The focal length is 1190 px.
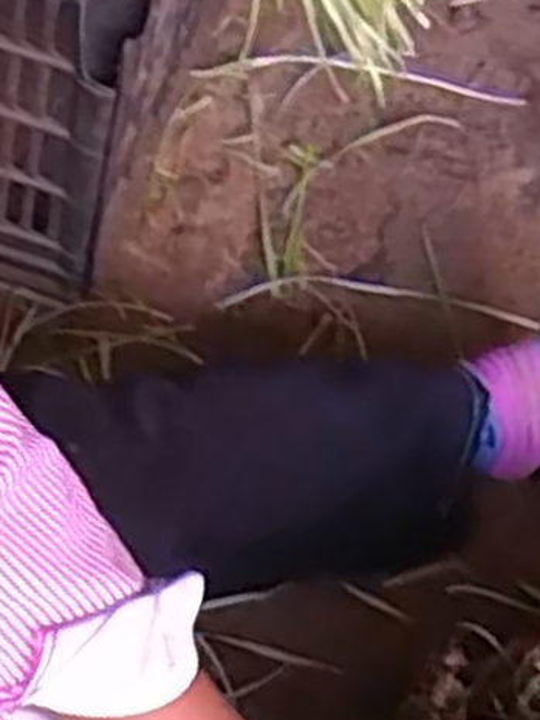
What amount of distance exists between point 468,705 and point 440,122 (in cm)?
62.5

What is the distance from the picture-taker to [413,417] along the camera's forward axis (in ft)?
2.57

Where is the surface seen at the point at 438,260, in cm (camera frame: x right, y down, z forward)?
(14.1, -8.4, 100.3)

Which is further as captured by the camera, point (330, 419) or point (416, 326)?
point (416, 326)

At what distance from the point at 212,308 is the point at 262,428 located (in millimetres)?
228

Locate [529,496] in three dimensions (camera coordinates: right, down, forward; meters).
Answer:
(0.187, 0.098, 0.886)

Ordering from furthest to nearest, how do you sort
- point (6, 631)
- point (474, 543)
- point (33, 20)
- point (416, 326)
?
point (416, 326), point (474, 543), point (33, 20), point (6, 631)

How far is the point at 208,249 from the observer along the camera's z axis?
0.97 meters

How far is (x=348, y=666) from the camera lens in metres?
0.77

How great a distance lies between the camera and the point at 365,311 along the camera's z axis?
3.138 ft

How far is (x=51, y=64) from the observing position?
2.460 ft

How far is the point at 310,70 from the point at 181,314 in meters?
0.33

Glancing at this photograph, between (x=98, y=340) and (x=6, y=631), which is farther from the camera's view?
(x=98, y=340)

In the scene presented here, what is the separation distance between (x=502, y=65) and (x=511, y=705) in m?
0.74

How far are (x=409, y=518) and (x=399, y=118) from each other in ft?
1.44

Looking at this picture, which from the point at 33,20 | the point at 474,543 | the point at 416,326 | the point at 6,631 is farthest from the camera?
the point at 416,326

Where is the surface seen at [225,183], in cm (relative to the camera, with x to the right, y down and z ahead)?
(-3.9, -15.4, 102.3)

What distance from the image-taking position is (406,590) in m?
0.82

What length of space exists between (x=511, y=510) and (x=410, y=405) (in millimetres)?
150

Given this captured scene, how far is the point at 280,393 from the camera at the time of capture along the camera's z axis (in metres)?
0.74

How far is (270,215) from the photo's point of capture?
101.1 centimetres

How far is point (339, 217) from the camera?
1.01 metres

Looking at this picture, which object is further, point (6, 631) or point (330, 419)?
point (330, 419)
